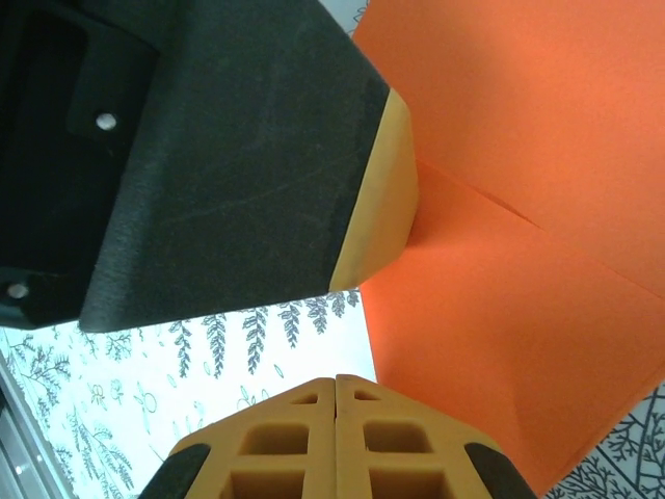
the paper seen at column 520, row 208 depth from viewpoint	90 mm
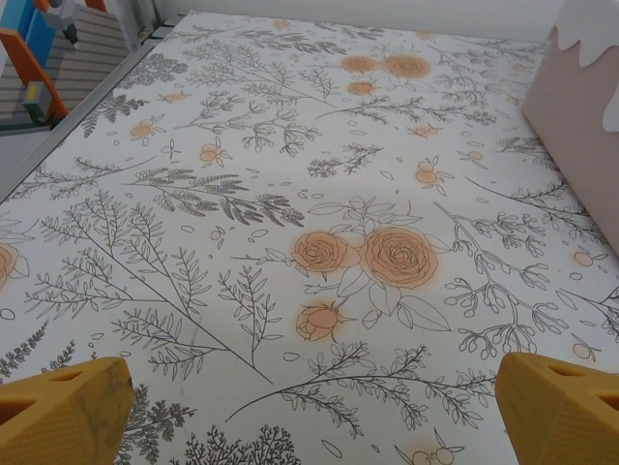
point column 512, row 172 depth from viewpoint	240 mm
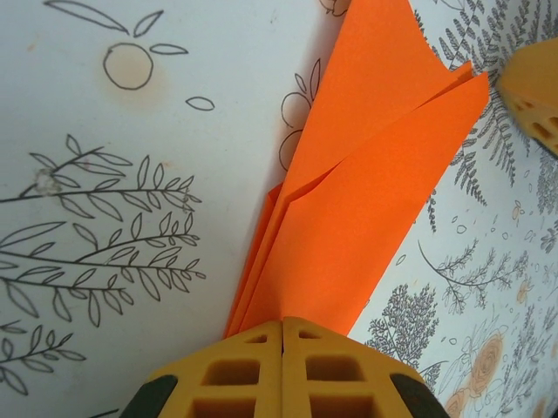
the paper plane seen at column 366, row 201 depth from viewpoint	101 mm
